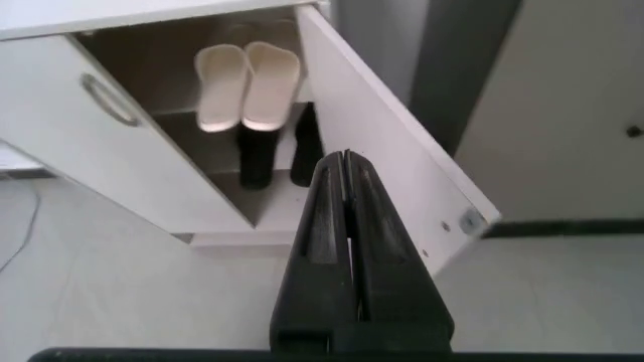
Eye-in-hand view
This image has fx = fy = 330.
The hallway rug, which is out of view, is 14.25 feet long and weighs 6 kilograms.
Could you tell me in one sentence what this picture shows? A dark gripper points toward an open white cabinet holding a cream pair and a black pair of slippers, above a pale floor.
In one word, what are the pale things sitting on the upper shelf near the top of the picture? Slippers
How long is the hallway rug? 14.25 feet
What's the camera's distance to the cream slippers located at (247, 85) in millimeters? 562
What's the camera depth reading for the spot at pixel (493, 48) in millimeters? 392
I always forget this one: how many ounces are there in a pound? 16 ounces
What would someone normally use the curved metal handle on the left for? Pulling a door open
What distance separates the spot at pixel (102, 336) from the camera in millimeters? 1043
